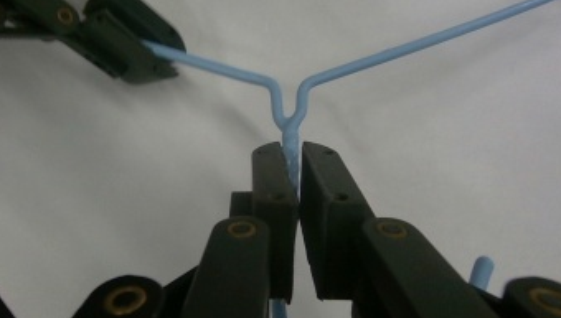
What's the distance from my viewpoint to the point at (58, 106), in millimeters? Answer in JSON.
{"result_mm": 170}
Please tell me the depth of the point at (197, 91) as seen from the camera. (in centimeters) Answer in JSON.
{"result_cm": 17.3}
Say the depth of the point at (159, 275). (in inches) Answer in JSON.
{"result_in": 6.4}
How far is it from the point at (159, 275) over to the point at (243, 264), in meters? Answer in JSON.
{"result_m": 0.119}
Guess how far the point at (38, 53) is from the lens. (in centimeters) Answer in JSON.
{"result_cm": 17.3}
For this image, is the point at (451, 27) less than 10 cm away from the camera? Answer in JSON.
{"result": false}
